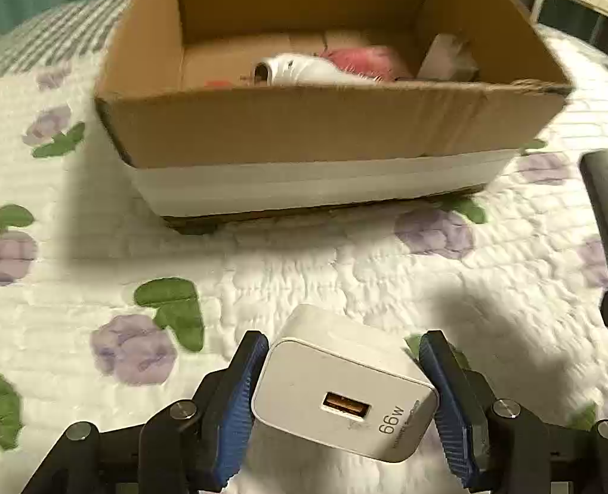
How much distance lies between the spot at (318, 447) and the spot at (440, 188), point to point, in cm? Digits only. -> 15.1
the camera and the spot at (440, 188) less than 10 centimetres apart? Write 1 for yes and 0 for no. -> 0
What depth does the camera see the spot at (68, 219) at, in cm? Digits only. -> 20.1
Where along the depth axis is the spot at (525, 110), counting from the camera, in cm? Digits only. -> 13.9
